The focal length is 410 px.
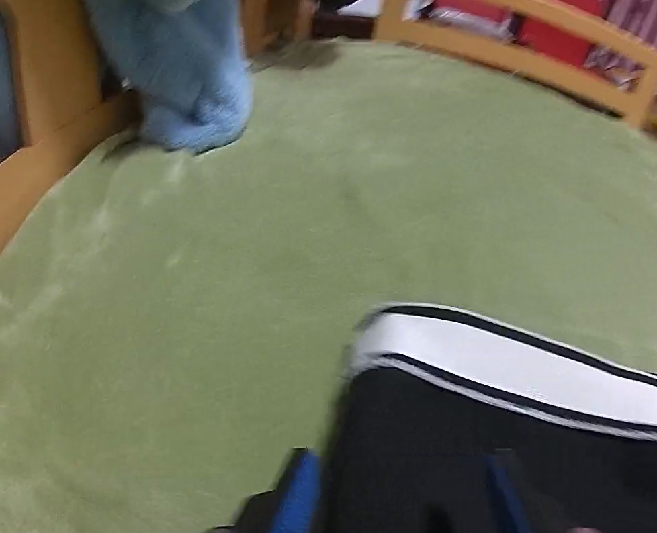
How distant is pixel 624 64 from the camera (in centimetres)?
168.1

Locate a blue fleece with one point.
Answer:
(173,22)

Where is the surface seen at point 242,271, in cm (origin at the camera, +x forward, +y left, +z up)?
(27.0, 5.6, -0.2)

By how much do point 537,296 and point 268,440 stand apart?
0.217 metres

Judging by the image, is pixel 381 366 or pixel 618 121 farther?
pixel 618 121

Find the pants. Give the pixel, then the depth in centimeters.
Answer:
(609, 478), 14.4 centimeters

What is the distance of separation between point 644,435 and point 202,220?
32.6cm

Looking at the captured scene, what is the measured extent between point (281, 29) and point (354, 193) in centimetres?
71.2

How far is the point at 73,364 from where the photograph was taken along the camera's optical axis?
19.7cm

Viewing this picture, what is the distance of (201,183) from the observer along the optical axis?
35.8 cm

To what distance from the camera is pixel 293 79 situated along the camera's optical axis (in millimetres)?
644

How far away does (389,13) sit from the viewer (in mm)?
837

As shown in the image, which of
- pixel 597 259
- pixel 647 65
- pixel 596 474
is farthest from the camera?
pixel 647 65

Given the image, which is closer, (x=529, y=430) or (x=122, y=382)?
(x=529, y=430)

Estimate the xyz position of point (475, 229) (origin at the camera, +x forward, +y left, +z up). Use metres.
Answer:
(0.338, -0.123, 0.034)

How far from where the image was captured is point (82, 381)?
0.190 metres

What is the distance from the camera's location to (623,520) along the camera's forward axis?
12.6 centimetres

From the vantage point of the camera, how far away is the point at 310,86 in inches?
24.18

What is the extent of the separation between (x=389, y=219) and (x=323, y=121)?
0.223 metres

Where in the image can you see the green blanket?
(173, 289)
